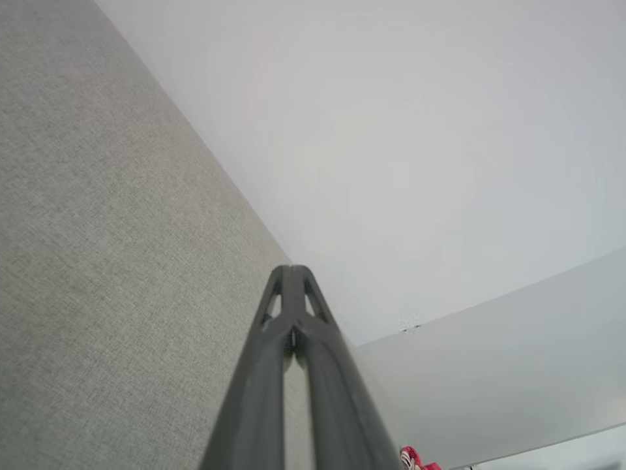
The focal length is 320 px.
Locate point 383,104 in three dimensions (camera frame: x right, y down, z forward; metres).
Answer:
(0.128, -0.240, 0.578)

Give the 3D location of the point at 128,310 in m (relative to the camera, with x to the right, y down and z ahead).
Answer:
(-0.118, 0.048, 0.196)

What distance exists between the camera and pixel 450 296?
2.757 ft

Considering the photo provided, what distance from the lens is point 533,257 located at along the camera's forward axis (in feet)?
2.528

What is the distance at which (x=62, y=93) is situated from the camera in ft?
0.738

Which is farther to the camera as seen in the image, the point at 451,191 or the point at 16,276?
the point at 451,191

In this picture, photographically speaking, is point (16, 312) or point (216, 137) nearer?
point (16, 312)

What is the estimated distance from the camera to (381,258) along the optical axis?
0.776m

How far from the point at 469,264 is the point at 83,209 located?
0.791 meters

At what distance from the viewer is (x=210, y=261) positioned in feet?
0.965

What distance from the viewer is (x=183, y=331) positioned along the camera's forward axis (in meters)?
0.228

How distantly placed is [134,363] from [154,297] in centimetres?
4.8

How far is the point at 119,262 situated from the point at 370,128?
0.519 meters

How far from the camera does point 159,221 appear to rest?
25.5 cm

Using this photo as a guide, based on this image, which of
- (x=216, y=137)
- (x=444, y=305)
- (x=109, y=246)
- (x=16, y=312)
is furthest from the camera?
(x=444, y=305)

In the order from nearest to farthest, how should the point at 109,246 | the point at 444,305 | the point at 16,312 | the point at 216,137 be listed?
the point at 16,312
the point at 109,246
the point at 216,137
the point at 444,305

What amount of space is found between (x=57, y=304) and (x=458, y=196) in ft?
2.281

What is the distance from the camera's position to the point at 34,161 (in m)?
0.180

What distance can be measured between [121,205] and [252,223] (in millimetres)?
210

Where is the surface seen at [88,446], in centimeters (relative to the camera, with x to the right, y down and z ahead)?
(-11.2, 10.6, 14.9)

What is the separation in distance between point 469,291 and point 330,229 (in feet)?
1.314

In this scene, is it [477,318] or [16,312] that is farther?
[477,318]

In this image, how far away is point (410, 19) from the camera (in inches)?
19.54
